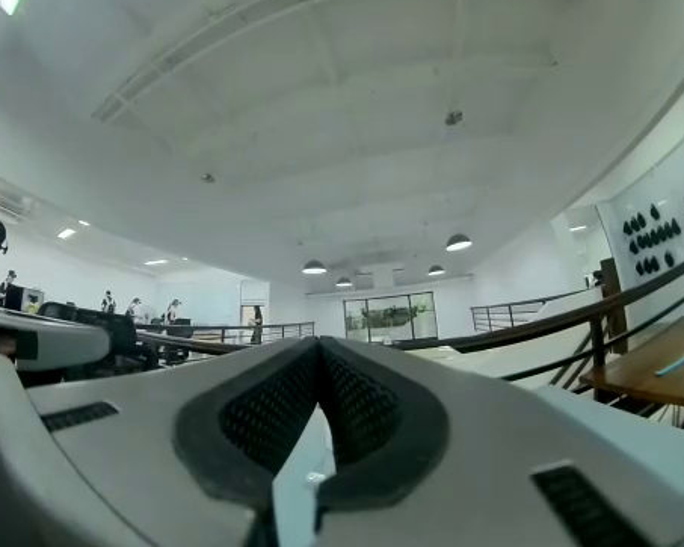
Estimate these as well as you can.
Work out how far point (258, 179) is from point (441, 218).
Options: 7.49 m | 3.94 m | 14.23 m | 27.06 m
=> 3.94 m
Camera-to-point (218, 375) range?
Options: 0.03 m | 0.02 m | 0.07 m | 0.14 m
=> 0.07 m
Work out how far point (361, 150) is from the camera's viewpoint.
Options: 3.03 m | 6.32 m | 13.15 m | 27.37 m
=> 3.03 m
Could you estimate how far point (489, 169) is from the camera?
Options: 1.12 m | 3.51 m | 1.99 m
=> 3.51 m
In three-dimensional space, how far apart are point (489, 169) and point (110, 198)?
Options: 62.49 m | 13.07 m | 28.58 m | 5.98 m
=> 5.98 m
